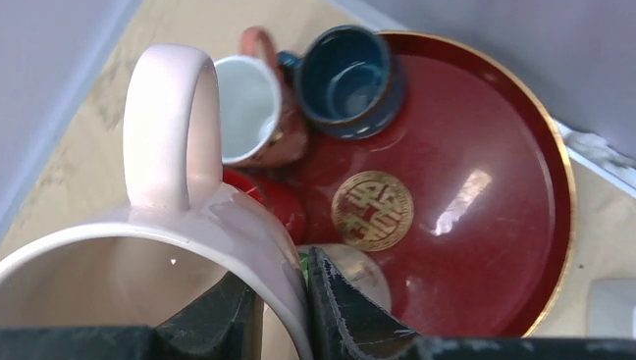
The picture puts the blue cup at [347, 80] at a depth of 391 mm.
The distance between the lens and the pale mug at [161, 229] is 95 mm.
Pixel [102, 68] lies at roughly 512 mm from the camera.
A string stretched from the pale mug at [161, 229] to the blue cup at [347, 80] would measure 318 mm.
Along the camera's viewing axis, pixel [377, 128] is 358 mm out.
